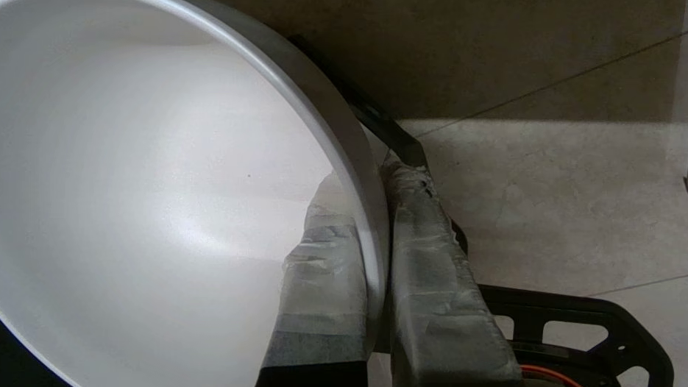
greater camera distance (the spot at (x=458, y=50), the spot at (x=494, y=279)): the spot at (x=494, y=279)
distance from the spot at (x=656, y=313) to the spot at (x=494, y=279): 0.24 m
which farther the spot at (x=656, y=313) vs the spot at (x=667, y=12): the spot at (x=656, y=313)
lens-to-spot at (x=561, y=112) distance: 0.62 m
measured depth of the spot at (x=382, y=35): 0.64 m
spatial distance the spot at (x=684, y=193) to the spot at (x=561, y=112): 0.20 m
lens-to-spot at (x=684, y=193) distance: 0.63 m
